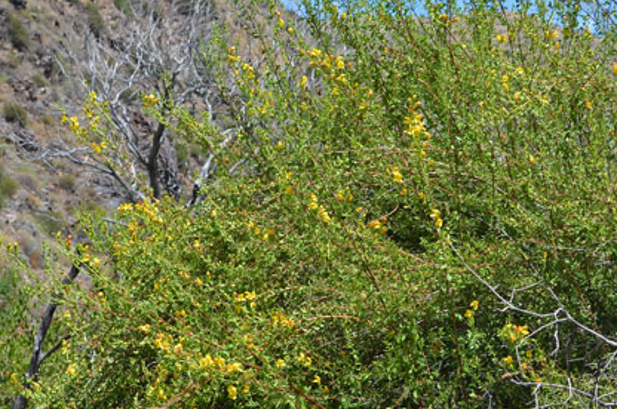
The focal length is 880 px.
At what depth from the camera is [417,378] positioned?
3.84 metres

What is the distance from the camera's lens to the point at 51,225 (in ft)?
82.7

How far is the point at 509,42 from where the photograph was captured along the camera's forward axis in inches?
196

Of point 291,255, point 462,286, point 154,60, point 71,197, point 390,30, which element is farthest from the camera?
point 71,197

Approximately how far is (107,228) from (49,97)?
2436cm

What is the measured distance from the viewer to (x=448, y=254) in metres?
3.50

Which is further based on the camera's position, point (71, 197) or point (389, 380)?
point (71, 197)

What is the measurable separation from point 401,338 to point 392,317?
125mm

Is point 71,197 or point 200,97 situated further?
point 71,197

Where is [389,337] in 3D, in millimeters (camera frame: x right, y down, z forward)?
(344, 563, 3734)

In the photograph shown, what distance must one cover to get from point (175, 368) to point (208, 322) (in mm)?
479

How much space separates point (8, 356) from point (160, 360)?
165 inches

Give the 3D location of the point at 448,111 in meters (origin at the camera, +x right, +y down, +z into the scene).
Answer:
(0.68, -0.45, 4.28)

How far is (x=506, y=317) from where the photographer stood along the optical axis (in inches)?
153

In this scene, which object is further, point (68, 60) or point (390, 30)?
point (68, 60)

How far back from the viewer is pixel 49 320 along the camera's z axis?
5.93 metres

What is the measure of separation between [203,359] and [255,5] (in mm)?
3124

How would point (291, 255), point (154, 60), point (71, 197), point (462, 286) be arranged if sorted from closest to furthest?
1. point (462, 286)
2. point (291, 255)
3. point (154, 60)
4. point (71, 197)

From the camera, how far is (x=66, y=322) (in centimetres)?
479

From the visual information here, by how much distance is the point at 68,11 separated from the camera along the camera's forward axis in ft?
107

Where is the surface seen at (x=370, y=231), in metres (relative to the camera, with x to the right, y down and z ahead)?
(0.27, 0.12, 3.80)

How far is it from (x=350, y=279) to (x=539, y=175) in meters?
0.96

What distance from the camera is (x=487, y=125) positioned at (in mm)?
4001
